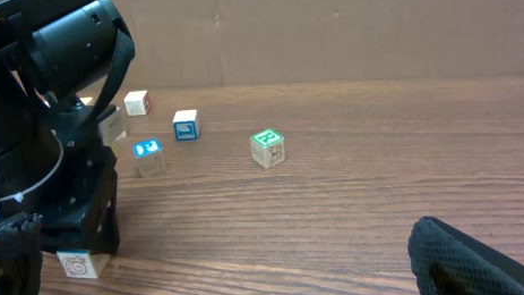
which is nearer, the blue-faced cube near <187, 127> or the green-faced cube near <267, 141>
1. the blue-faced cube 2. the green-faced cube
2

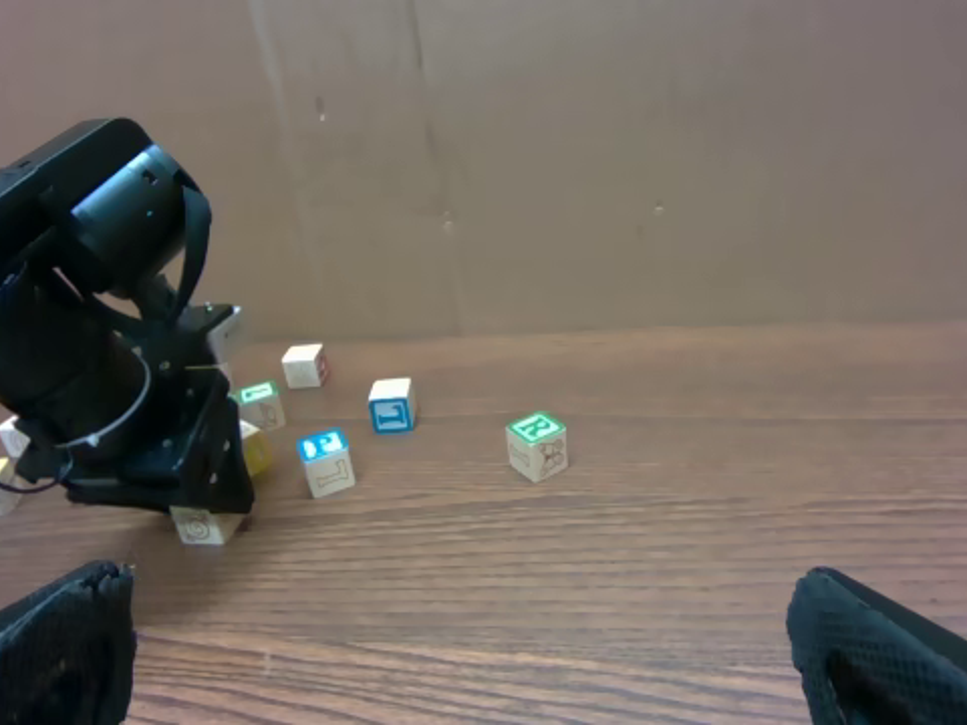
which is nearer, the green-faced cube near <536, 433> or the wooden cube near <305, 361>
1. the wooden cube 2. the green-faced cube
2

